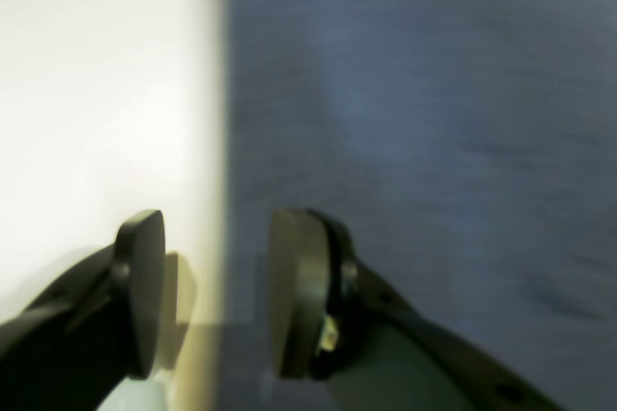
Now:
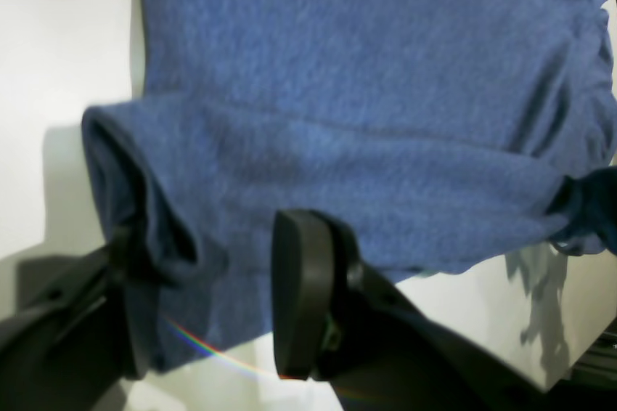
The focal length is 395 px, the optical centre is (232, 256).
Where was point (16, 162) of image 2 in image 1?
[104, 33]
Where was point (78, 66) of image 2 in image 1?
out of view
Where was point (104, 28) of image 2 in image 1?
out of view
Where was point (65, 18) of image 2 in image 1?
out of view
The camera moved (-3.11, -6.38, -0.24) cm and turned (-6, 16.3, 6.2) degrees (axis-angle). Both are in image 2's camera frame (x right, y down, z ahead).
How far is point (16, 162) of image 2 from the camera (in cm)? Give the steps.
Same point in image 1: (104, 33)
Lens distortion: small
Corrected for the turn = (104, 33) rotated by (6, -16.3, -6.2) degrees = (-87, -44)
Shift in y = -44 − 162 = -206 px
Pixels from centre = -44 − 256 = -300 px
Depth = (focal length × move down − pixels from centre × move ahead) ÷ shift = (395 × (-6.38) − (-300) × (-0.24)) ÷ (-206) = (-2520.1 − 72) ÷ (-206) = -2592.1 ÷ (-206) = 12.6 cm
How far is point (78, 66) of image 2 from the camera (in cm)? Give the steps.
Same point in image 1: out of view, so can't triangulate
Depth ≈ 13.3 cm
